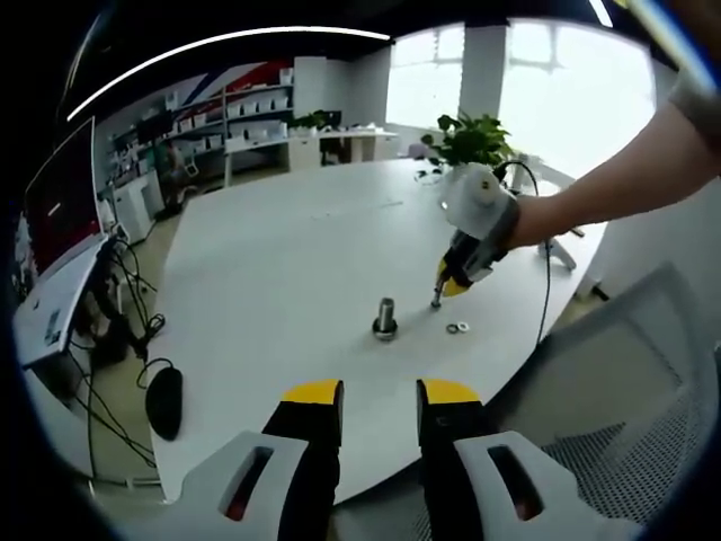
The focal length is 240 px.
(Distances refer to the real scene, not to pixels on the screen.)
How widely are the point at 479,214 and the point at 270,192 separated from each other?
0.83 meters

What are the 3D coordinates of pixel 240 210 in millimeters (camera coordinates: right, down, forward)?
(-463, -219, 692)

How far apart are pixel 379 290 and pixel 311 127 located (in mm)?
3371

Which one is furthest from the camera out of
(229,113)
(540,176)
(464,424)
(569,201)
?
(229,113)

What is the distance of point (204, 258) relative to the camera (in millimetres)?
468

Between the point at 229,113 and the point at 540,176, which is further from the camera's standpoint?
the point at 229,113

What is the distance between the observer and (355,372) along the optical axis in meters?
0.29

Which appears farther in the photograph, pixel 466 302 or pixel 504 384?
pixel 466 302

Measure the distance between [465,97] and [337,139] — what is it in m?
2.26

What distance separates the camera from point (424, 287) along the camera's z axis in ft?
1.41

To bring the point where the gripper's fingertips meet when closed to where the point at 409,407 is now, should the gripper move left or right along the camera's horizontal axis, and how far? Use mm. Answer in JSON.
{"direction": "right", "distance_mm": 42}

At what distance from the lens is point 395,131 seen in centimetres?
368.0

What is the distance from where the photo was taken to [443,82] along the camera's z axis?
2540mm

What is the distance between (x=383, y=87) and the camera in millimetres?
3465

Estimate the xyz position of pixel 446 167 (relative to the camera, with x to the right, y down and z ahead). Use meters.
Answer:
(0.355, -0.550, 1.097)

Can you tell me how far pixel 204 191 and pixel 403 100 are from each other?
3.86 meters

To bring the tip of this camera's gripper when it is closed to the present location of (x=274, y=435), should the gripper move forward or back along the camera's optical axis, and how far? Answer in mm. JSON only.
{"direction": "back", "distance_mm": 64}

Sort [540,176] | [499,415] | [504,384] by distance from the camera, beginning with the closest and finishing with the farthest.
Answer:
[499,415], [504,384], [540,176]

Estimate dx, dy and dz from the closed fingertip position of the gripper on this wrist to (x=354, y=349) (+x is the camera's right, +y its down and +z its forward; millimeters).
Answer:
(-29, 53, 195)

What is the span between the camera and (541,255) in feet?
1.81

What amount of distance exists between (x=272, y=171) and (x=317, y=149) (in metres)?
1.66

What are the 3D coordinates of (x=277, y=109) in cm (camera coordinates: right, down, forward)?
(-216.3, -358.6, 394.1)

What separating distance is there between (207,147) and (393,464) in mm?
5915

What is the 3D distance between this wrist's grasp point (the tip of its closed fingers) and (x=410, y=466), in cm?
18.1

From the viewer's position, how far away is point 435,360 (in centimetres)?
31.0

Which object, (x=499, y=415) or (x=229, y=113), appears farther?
(x=229, y=113)

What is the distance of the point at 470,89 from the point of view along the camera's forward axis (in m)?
1.98
